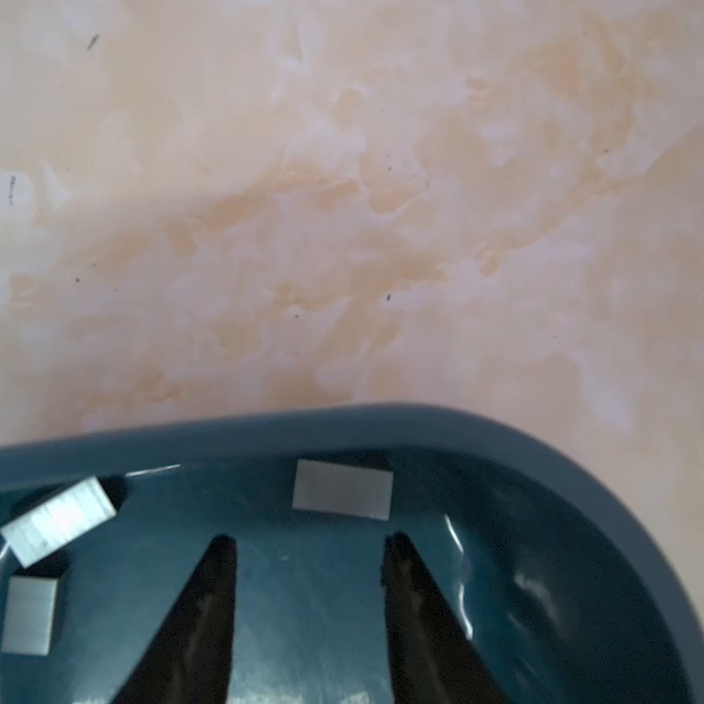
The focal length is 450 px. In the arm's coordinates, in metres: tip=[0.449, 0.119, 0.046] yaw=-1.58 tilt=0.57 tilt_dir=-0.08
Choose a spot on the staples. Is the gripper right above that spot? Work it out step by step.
Staples: pixel (342, 489)
Spot straight below the gripper: (298, 512)
Gap right in the image ≈ 0.012 m
Gap up in the image ≈ 0.006 m
Image right, in the arm's axes = (cos(yaw), sin(yaw)) = (cos(-1.58), sin(-1.58)) = (-0.009, -1.000)
Image up, in the arm's axes = (-sin(yaw), cos(yaw)) = (1.000, -0.009)
Move = gap right × image right + gap up × image up = 0.012 × (-0.009, -1.000) + 0.006 × (1.000, -0.009) = (0.006, -0.012) m
New position = tip + move = (0.449, 0.119) + (0.006, -0.012) = (0.455, 0.107) m
Length of the move = √(0.006² + (-0.012)²) = 0.013 m
Lined up (within 0.02 m)? 0.013 < 0.02, so yes
